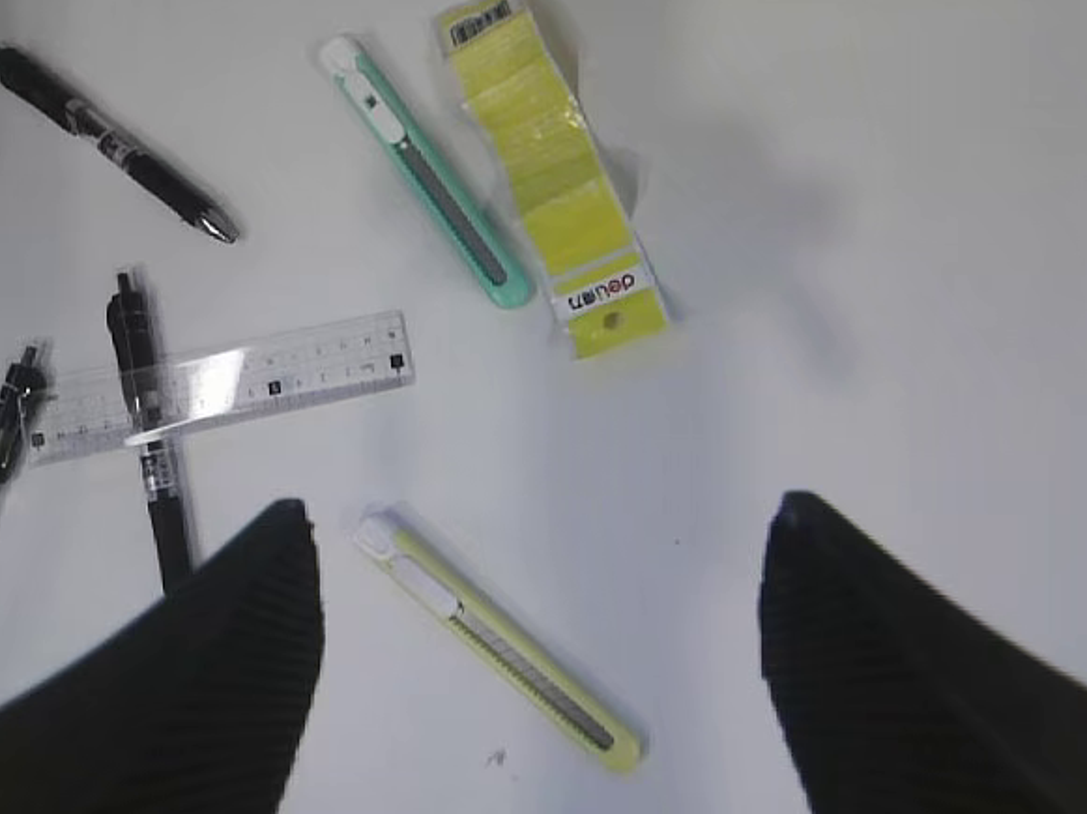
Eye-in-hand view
Query: If I'm looking through this camera, how far away is the waste paper at pixel x=549, y=178? [millimetres] Number only.
Result: 337
Query: Give the 3D distance separating the waste paper at pixel x=549, y=178 and the teal knife at pixel x=423, y=169. [millimetres] Number only.
Result: 50
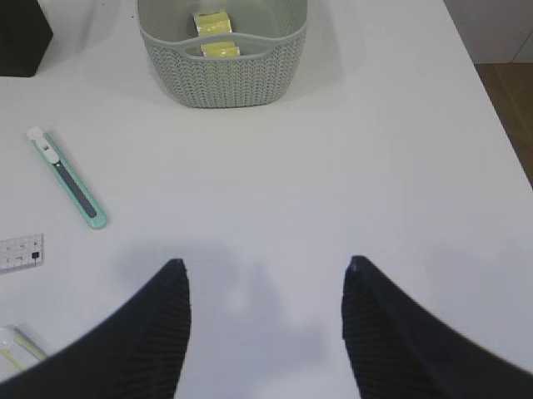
Query: If I'm looking through this camera, how far away is the basket at pixel x=225, y=63? [millimetres] Number only.
Result: 352
Query: Give the 3D distance separating the basket at pixel x=225, y=63 and the green knife at pixel x=67, y=176. [millimetres] Number only.
Result: 170
